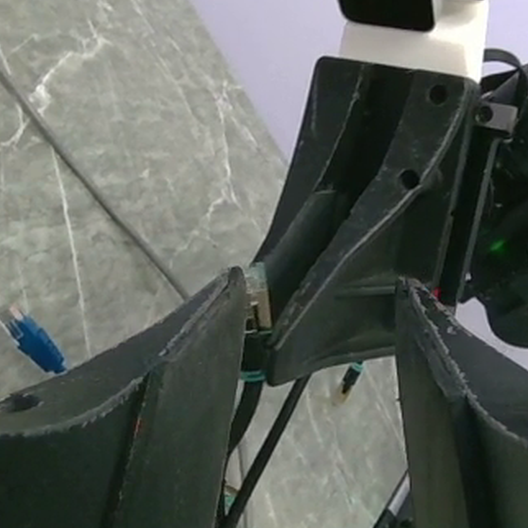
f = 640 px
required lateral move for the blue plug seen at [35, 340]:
Left.
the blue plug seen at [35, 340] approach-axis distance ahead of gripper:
8.7 centimeters.
